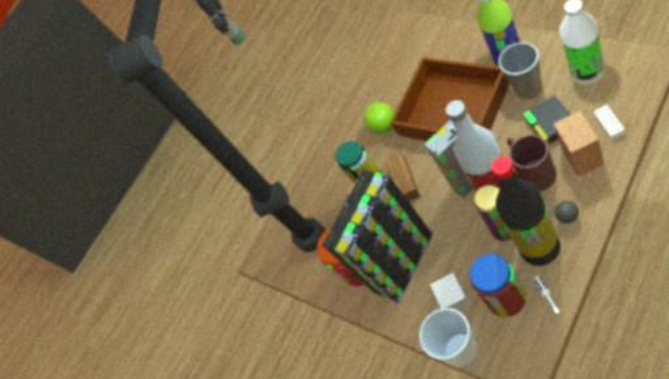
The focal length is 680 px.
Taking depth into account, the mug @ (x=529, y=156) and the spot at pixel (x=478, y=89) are 0.23 m apart.
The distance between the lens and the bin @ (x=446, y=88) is 1.50 m.
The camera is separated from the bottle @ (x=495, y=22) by 1.34 m.
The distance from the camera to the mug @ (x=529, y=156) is 1.30 m.
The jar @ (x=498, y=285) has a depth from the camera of 1.09 m.
